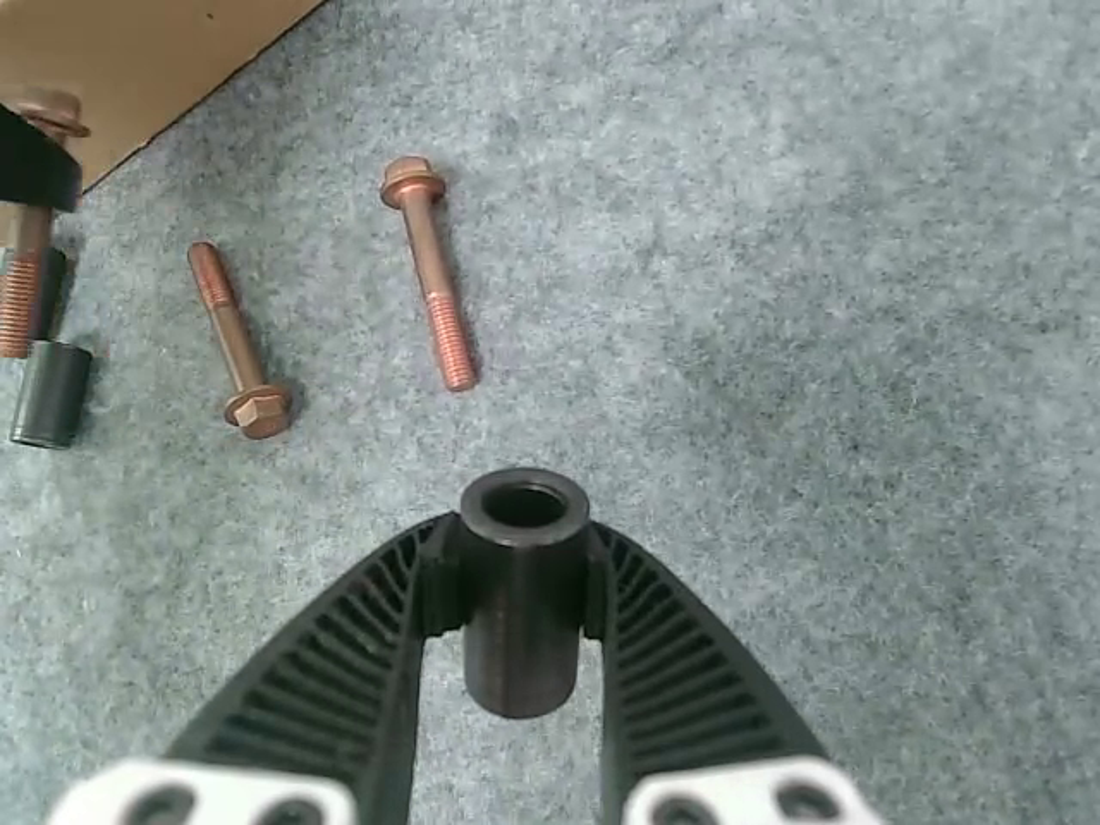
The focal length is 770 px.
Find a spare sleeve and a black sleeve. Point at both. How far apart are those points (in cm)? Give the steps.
Spare sleeve: pixel (50, 392), depth ≈ 25.4 cm
Black sleeve: pixel (519, 602), depth ≈ 11.7 cm
Offset across the image ≈ 16.5 cm
Depth offset = 25.4 − 11.7 = 13.7 cm
Total distance = √(offset across the image² + depth offset²) = √(16.5² + 13.7²) = 21.4 cm
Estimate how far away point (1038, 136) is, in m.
0.214
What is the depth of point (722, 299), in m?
0.225
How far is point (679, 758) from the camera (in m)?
0.082
